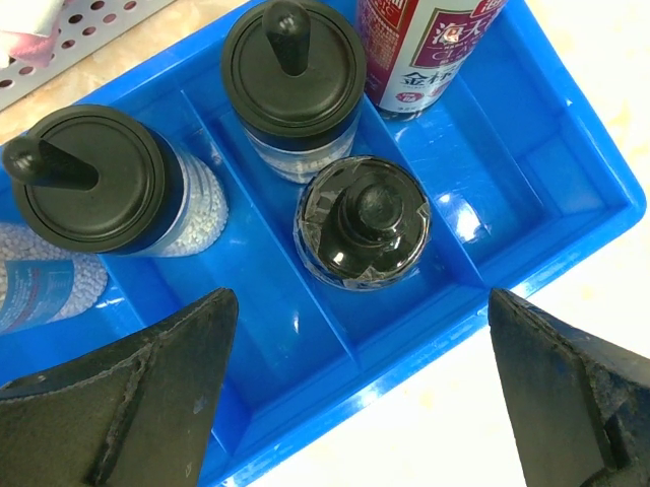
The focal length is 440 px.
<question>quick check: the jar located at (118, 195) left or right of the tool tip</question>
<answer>left</answer>
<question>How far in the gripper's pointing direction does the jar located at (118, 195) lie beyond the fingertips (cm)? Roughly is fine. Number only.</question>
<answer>5</answer>
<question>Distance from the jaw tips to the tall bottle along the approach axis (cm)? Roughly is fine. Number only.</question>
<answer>10</answer>
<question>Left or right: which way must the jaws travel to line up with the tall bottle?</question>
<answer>right</answer>
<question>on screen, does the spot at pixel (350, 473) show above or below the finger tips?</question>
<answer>below</answer>
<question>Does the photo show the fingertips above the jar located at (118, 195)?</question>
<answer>no</answer>
